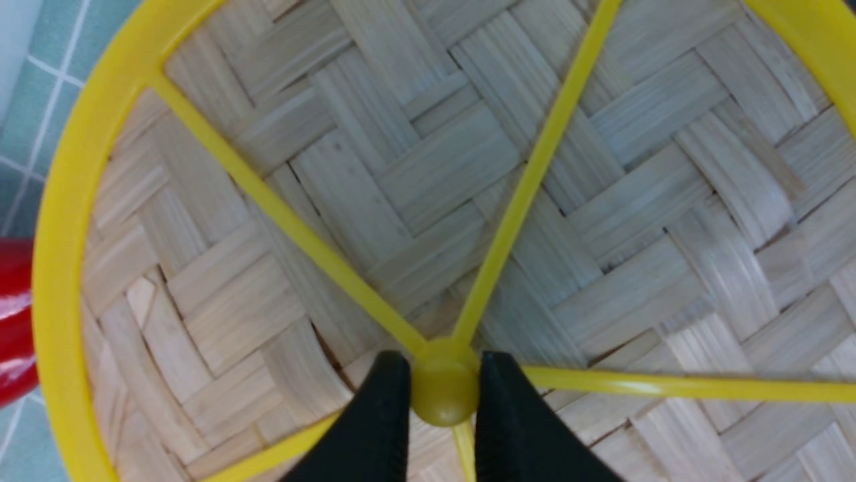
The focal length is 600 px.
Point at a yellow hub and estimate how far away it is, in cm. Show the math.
Pixel: (444, 395)
Endpoints: (412, 381), (478, 383)
Apparent span = √((478 - 412)² + (383 - 381)²) = 66 px
Physical span ≈ 1.2 cm
Distance from the camera = focal length × physical span / apparent span = 600 × 1.2 / 66 = 10.9 cm
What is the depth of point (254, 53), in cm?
12.4
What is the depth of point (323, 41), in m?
0.120
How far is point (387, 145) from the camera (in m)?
0.118
